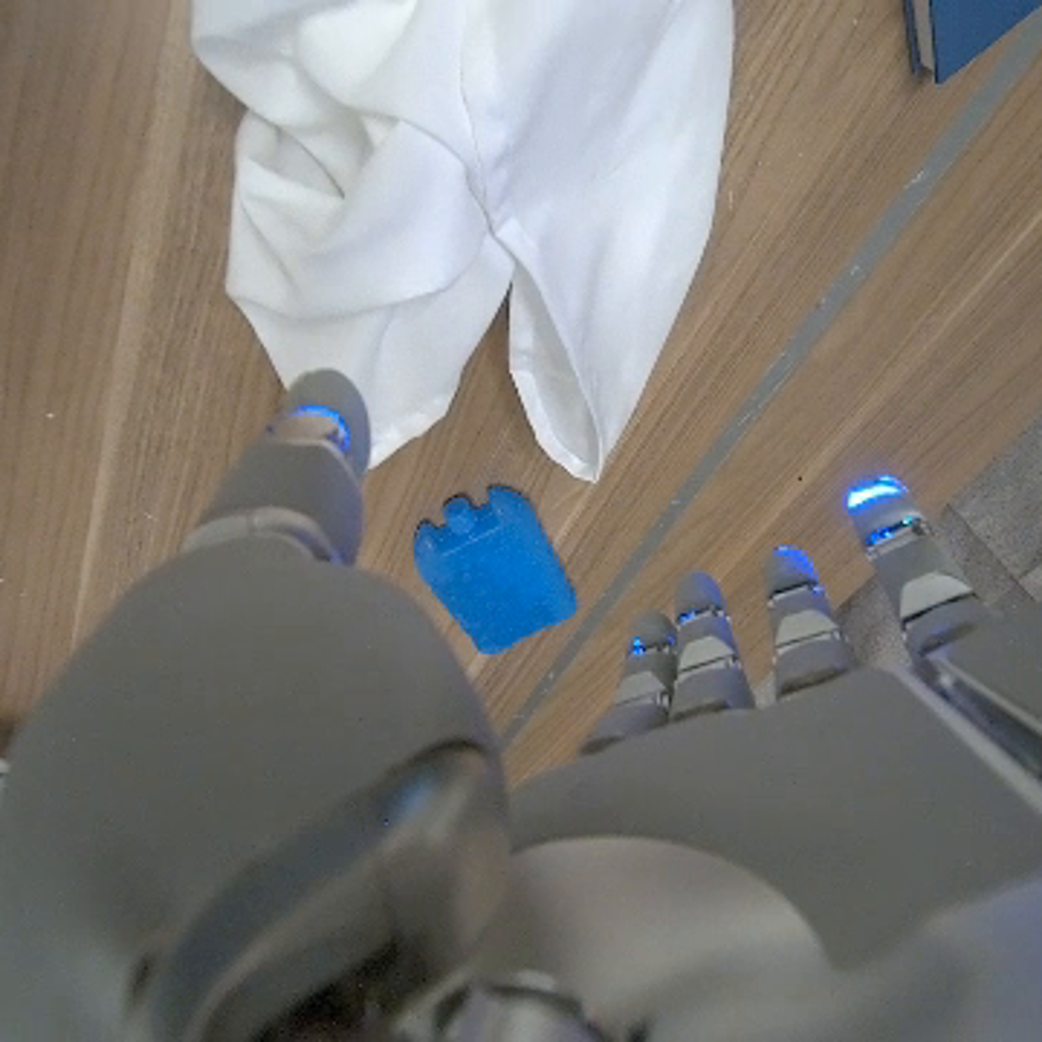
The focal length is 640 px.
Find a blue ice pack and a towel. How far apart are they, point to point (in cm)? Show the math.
Blue ice pack: pixel (493, 568), depth ≈ 44.3 cm
Towel: pixel (470, 178), depth ≈ 22.5 cm
Offset in the image plane ≈ 13.1 cm
Depth offset = 44.3 − 22.5 = 21.8 cm
Straight-line distance = √(offset in the image plane² + depth offset²) = √(13.1² + 21.8²) = 25.4 cm
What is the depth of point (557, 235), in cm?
27.9
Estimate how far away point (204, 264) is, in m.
0.293
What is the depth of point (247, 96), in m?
0.230
